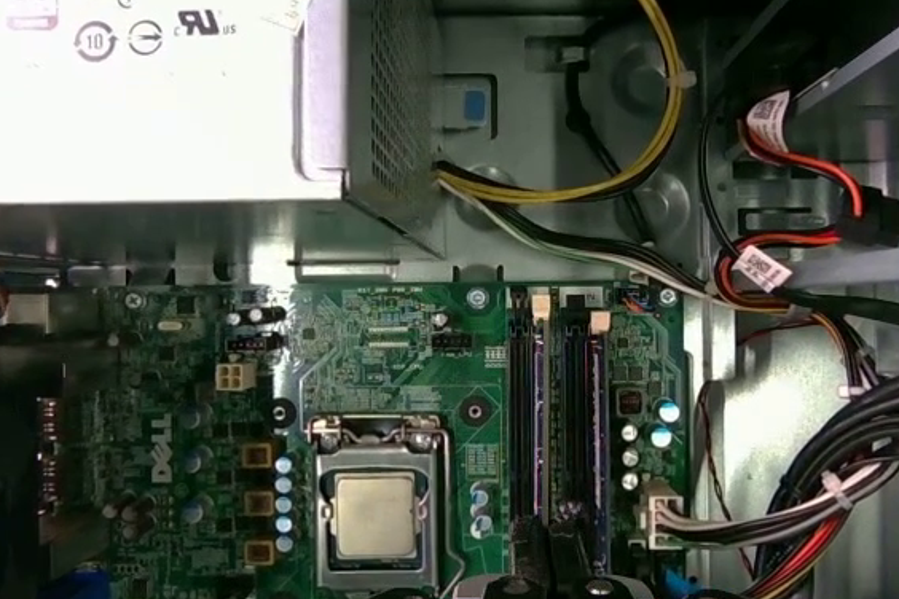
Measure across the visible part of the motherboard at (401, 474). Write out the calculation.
Physical size: about 23.4 cm
Edge pixels: (78, 480), (685, 469)
Size in pixels = sqrt((685 - 78)^2 + (480 - 469)^2) = 607 px
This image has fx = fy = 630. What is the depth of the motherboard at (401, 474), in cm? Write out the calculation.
Distance = focal length * physical size / size in pixels = 630 * 23.4 / 607 = 24.3 cm
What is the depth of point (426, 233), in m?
0.199
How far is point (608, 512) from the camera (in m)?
0.226
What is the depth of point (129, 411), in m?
0.243
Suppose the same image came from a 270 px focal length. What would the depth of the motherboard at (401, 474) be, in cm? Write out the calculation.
Distance = focal length * physical size / size in pixels = 270 * 23.4 / 607 = 10.4 cm
